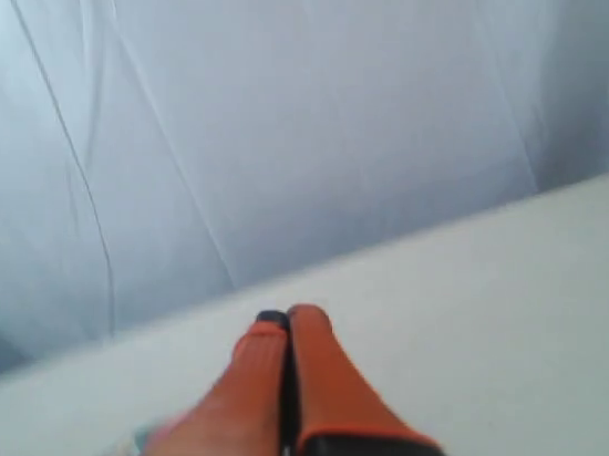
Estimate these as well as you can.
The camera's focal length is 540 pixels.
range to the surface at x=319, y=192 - 83.0 centimeters.
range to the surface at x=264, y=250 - 87.0 centimeters.
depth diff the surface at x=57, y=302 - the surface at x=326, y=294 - 24.7 centimeters.
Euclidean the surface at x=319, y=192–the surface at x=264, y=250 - 13.2 centimeters.
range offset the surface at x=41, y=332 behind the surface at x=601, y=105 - 17.5 centimeters.
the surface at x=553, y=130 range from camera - 78.9 centimeters.
